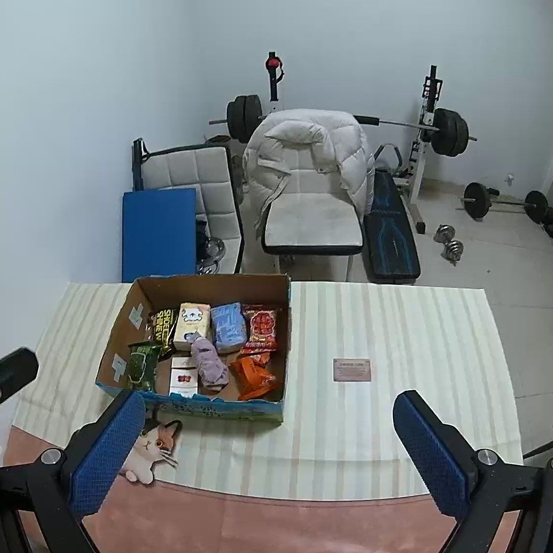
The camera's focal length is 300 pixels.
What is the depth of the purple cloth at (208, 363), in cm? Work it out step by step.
Actual size ~ 10.5 cm
Opposite edges: (197, 338), (220, 388)
Size in the image = sqrt((220 - 197)**2 + (388 - 338)**2) = 55 px
Depth = focal length * actual size / size in the image = 300 * 10.5 / 55 = 57.3 cm
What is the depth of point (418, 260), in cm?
151.3
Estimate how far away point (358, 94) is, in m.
1.579
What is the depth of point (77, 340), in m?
0.645
